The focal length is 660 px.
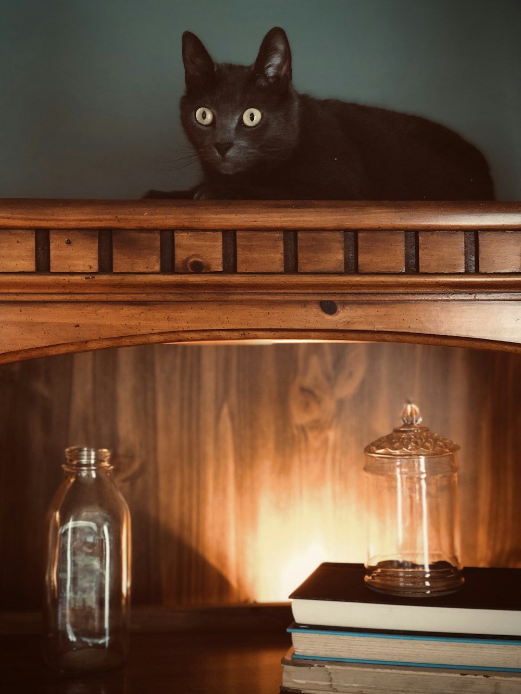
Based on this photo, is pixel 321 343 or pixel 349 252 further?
pixel 321 343

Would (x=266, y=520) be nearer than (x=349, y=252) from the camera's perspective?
No

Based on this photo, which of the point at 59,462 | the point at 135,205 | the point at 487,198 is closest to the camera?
the point at 135,205

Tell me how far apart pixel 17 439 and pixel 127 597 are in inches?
11.1

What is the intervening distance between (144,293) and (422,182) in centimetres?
38

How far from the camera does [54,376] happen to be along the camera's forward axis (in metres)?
0.96

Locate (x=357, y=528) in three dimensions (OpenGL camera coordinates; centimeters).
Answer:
(14, -27, -97)

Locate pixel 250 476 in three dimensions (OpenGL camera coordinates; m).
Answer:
(-0.01, -0.19, -0.97)

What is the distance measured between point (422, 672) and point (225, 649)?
315 mm

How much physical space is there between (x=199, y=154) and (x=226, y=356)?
0.32 meters

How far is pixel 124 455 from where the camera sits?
3.13 ft

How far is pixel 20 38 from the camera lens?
843 mm

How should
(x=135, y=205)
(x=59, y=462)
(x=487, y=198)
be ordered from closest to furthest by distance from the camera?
(x=135, y=205) → (x=487, y=198) → (x=59, y=462)

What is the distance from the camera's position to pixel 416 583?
30.6 inches

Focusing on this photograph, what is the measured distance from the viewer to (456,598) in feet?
2.26

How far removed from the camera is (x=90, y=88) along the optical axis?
0.83m

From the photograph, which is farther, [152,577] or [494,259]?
[152,577]

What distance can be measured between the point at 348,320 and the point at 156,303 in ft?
0.58

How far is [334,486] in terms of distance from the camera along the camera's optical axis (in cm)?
97

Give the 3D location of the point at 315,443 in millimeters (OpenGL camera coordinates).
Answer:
(82, -143, -971)

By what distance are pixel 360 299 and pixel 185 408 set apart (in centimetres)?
43

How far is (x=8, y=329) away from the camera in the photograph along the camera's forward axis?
599mm

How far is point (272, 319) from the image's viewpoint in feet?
1.98
